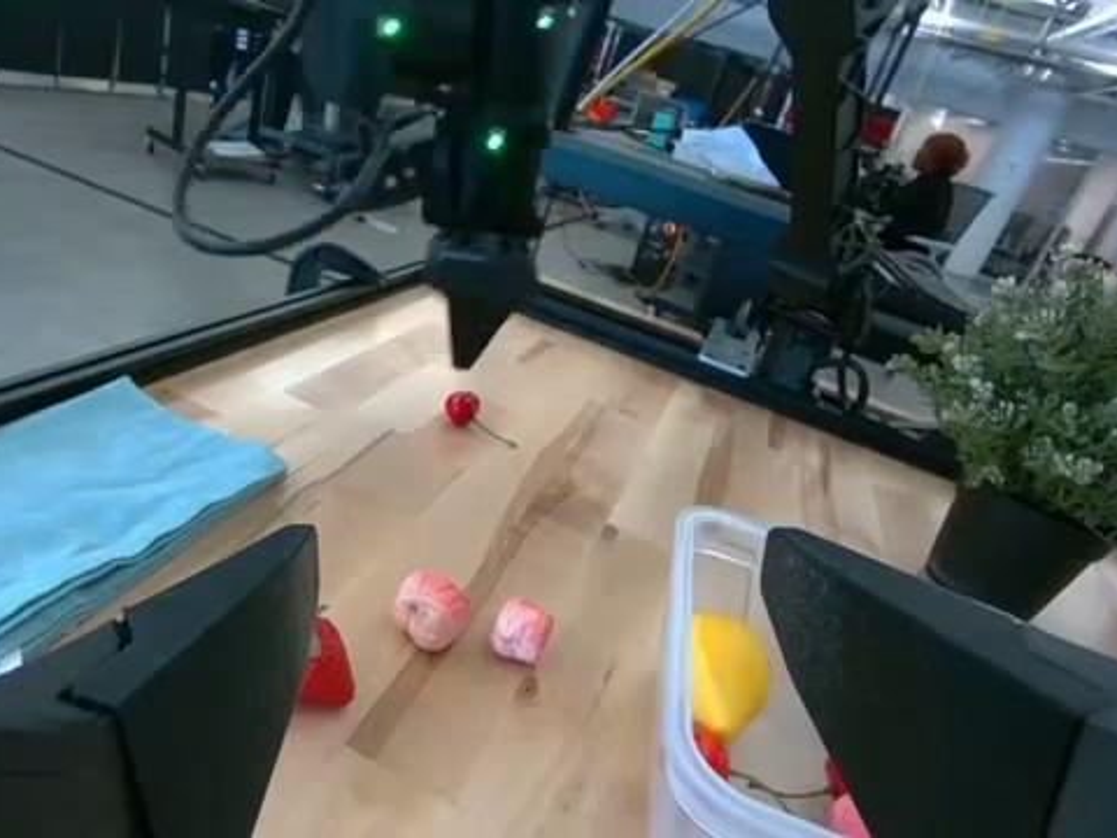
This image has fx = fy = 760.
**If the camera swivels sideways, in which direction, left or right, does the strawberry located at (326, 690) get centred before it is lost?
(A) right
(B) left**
B

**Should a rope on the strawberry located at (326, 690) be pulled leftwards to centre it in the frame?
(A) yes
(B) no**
B

